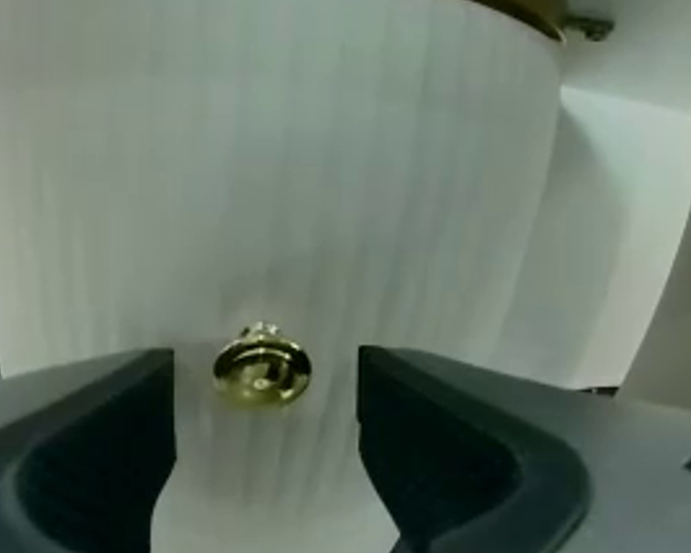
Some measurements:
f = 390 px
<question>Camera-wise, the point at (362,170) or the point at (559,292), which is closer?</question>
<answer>The point at (362,170).</answer>
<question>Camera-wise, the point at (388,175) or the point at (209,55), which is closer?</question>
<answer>The point at (209,55).</answer>
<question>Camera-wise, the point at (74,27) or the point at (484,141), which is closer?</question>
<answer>The point at (74,27).</answer>
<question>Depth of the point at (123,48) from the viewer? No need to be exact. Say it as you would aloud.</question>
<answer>Eight centimetres.</answer>
